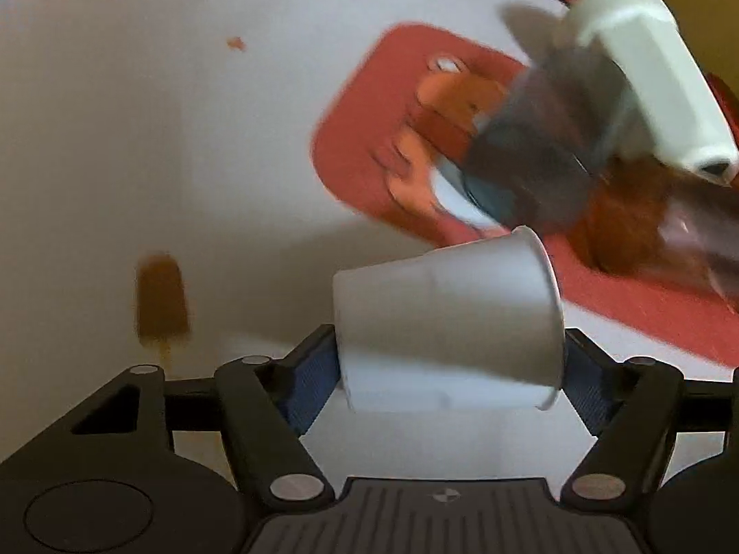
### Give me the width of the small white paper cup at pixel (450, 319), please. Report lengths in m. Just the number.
0.062

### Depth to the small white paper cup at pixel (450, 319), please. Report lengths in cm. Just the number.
13.3

